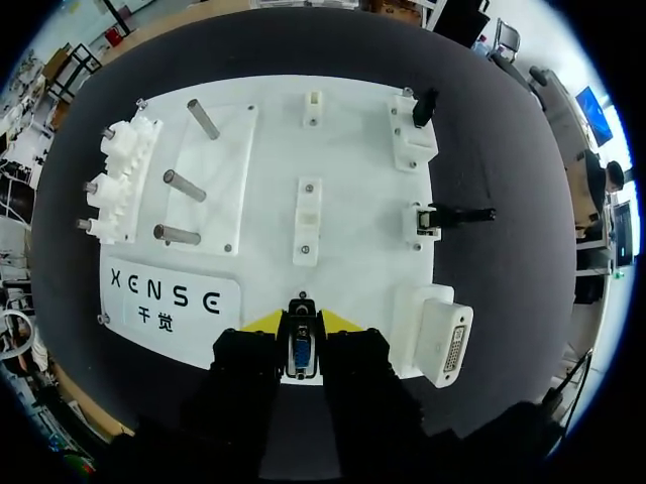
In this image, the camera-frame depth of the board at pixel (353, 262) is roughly 14 cm.
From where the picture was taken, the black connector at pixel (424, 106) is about 11 cm away.
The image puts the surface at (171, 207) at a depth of 13 cm.
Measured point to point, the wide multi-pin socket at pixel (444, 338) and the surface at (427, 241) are 8 cm apart.
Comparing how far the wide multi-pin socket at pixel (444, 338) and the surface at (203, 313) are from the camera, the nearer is the wide multi-pin socket at pixel (444, 338).
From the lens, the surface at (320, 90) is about 15 cm away.
